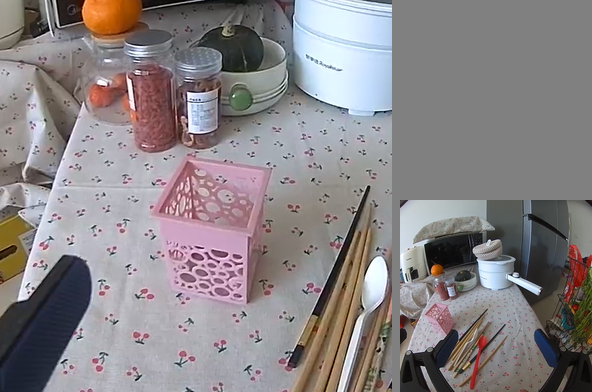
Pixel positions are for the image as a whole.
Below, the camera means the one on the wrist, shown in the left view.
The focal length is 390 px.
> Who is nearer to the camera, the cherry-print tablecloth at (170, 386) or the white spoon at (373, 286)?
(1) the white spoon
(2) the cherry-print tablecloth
2
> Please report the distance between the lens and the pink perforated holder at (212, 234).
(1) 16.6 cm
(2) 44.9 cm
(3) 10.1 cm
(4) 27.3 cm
4
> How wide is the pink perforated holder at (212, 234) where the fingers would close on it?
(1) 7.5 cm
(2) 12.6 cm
1
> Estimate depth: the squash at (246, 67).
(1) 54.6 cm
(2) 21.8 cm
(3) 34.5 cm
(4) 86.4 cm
1
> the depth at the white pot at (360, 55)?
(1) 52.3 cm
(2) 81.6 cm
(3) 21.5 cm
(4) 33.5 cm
1
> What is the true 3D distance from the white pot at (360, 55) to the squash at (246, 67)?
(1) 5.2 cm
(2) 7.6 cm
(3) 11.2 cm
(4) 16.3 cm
4
